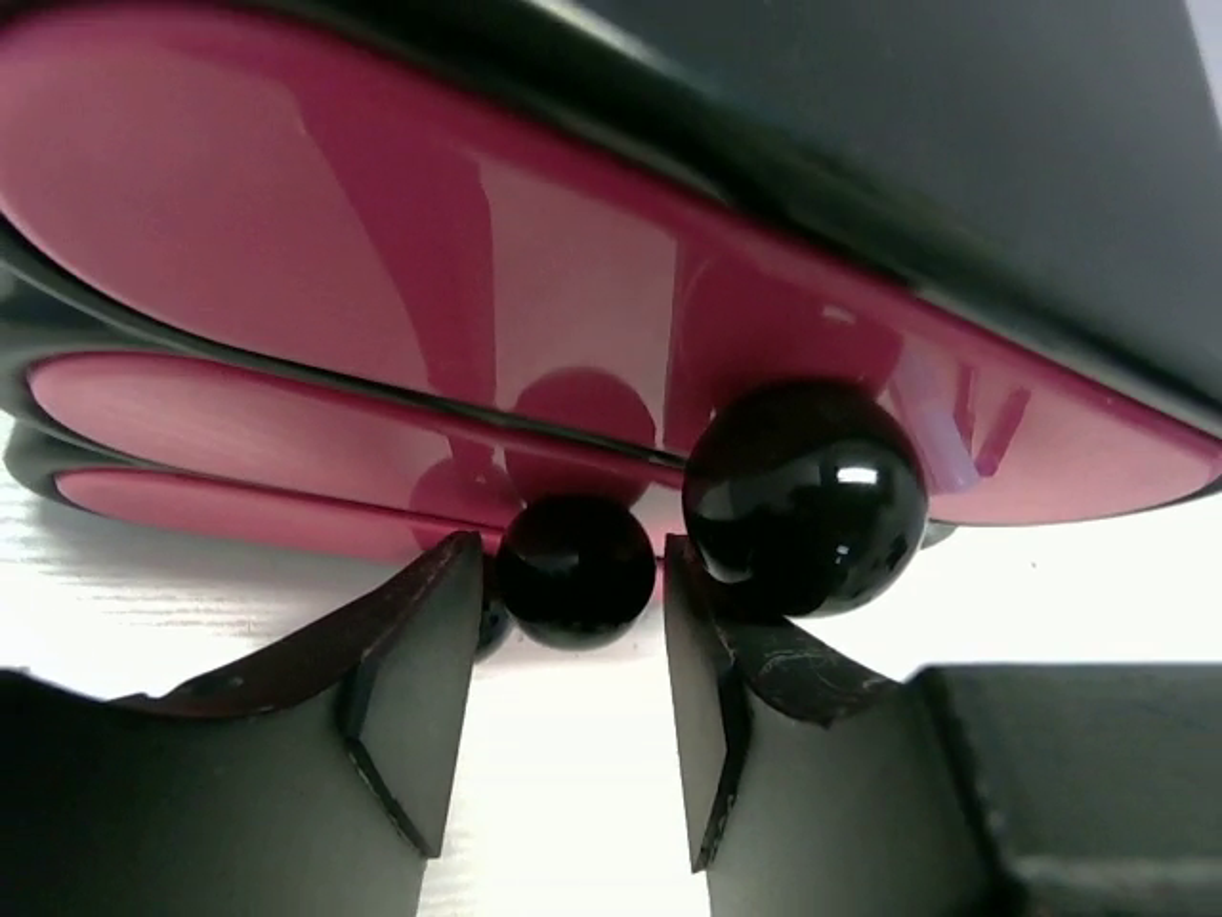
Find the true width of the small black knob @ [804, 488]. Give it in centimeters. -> 2.9
